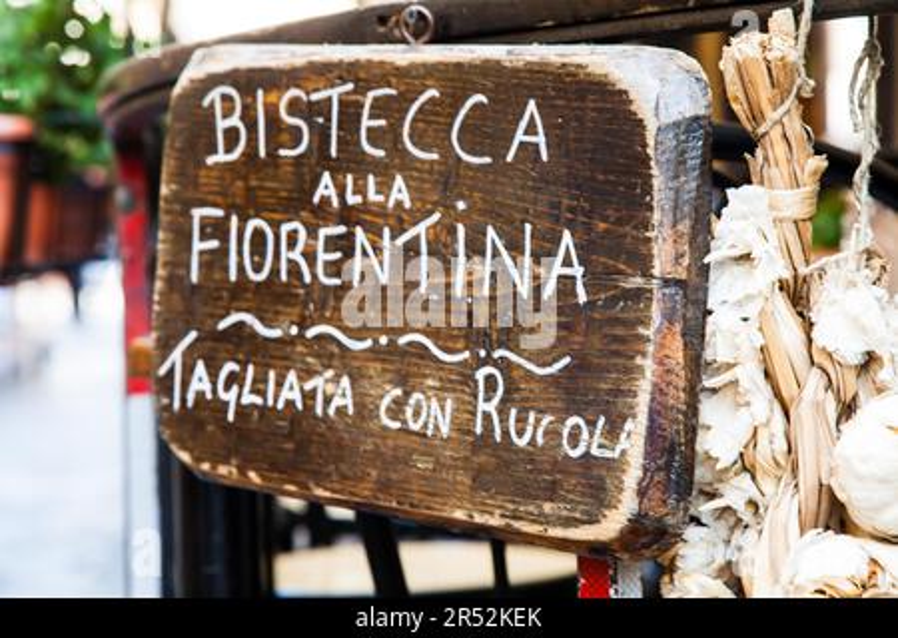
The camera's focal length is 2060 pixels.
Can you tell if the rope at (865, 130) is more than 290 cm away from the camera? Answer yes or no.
no

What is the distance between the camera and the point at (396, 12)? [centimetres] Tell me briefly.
Around 141 cm.

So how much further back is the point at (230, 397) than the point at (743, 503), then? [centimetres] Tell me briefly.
by 23 cm

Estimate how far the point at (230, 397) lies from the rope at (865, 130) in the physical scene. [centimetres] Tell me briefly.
The distance is about 49 cm.

